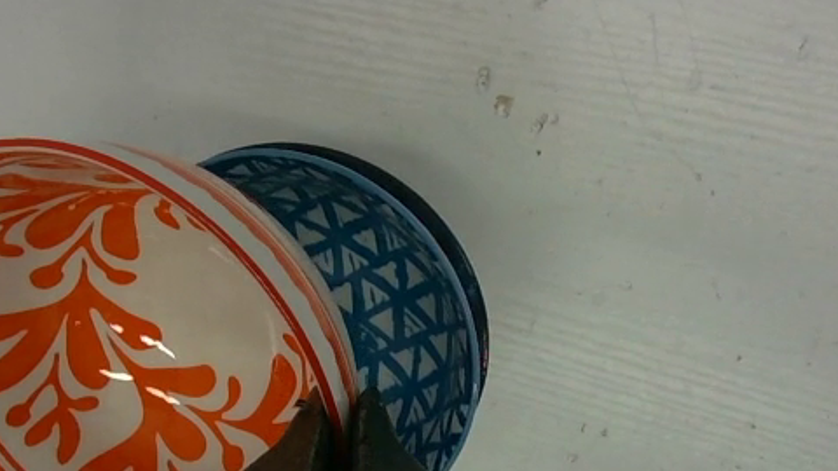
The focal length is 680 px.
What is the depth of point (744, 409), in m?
0.249
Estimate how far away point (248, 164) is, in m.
0.191
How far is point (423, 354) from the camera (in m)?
0.181
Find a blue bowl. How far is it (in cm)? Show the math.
Pixel: (393, 266)
Endpoints: (287, 143), (475, 405)
Apparent size = sqrt((475 - 287)^2 + (405 - 143)^2) = 322 px
True size: about 9.1 cm
Depth = focal length * true size / apparent size = 680 * 9.1 / 322 = 19.2 cm
